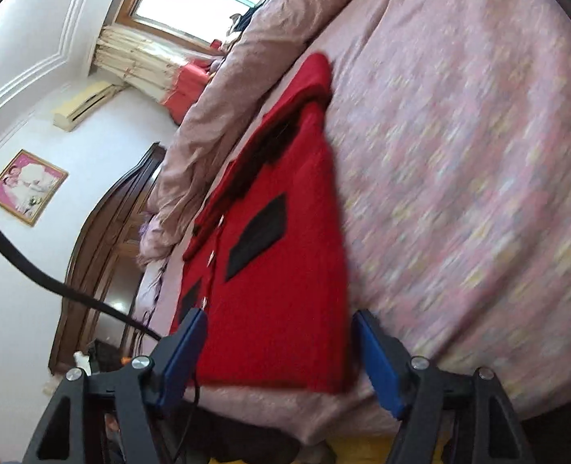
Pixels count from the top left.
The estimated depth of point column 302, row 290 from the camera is 146 mm.
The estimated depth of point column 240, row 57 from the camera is 523 mm.
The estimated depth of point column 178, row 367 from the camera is 74 mm.
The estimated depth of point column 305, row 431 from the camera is 125 mm.
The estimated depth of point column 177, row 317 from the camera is 412 mm.
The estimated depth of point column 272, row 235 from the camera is 206 mm.
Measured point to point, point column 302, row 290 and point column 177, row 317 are 361 mm apart.
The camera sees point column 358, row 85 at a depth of 198 mm.
